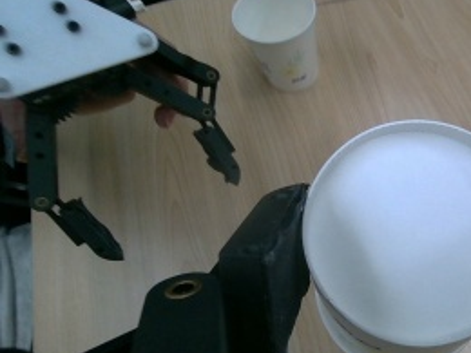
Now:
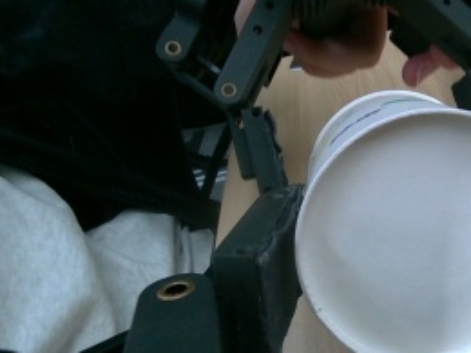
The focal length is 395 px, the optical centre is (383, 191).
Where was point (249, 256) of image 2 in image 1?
on the gripper
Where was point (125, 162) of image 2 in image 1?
out of view
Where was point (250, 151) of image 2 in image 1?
moved
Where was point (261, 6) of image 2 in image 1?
moved
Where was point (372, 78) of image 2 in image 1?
hidden
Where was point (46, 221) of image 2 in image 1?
out of view
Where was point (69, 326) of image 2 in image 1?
out of view
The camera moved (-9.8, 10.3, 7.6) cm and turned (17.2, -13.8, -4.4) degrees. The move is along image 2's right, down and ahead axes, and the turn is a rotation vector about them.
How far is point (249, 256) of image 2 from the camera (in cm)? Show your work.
In image 1: it moves with the camera, so can't triangulate
Depth ≈ 7.0 cm
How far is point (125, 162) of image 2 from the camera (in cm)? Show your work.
In image 1: out of view, so can't triangulate
Depth ≈ 37.0 cm
